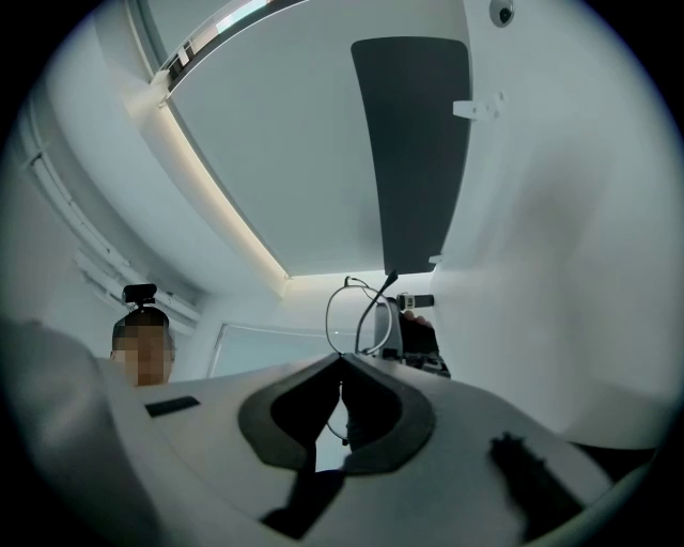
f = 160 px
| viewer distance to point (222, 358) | 105.9 cm |
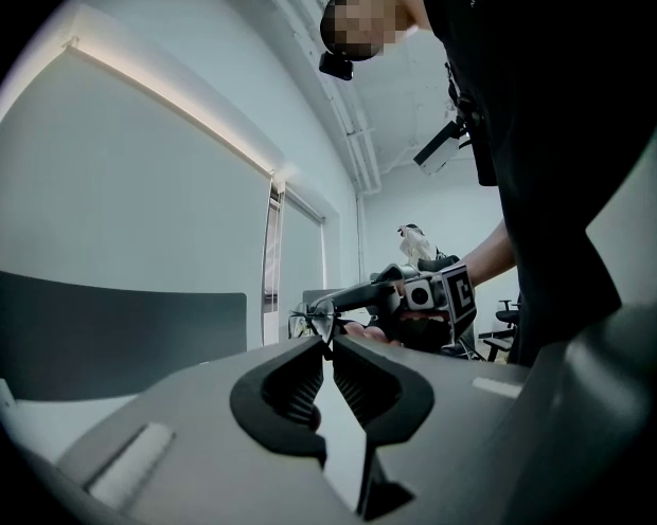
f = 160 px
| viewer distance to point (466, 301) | 14.0 cm |
